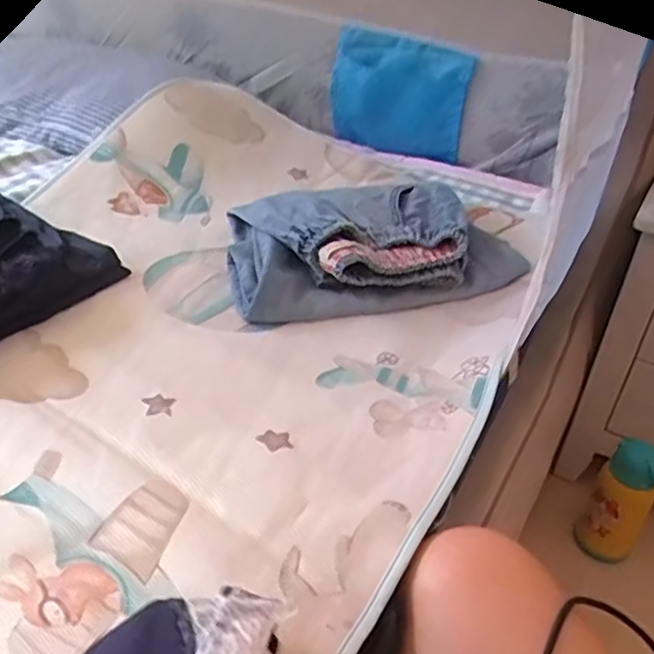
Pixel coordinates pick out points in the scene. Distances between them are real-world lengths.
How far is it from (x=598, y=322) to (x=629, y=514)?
0.281 m

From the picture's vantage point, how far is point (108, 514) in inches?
18.33

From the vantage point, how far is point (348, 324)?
64.5cm

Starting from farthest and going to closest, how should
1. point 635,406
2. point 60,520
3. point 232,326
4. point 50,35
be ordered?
1. point 50,35
2. point 635,406
3. point 232,326
4. point 60,520

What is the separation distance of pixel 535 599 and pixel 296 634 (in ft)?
0.529

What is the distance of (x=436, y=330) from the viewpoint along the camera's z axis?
2.175 feet

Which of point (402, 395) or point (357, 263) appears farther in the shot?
point (357, 263)

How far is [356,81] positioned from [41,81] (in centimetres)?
50.1

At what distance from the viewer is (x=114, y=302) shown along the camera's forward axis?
675 millimetres

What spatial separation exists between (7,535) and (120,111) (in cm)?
64.9

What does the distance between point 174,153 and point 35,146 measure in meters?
0.272

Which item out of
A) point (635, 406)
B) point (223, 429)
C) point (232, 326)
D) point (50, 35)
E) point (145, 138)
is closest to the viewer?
point (223, 429)

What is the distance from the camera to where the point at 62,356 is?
0.602 meters

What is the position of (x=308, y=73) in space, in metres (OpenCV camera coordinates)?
(-0.029, -0.402, 1.030)

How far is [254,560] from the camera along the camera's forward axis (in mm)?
449

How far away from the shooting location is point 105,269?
27.34 inches

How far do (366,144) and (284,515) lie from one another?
735 mm

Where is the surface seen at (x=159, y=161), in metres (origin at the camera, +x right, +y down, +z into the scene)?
(-0.228, -0.224, 0.880)

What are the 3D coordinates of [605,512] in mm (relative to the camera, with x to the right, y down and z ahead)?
(405, 270, 943)

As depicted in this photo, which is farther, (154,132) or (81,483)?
(154,132)

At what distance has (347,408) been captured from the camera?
0.565 meters

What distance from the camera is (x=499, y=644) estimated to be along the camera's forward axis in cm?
42.0

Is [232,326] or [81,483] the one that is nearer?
[81,483]
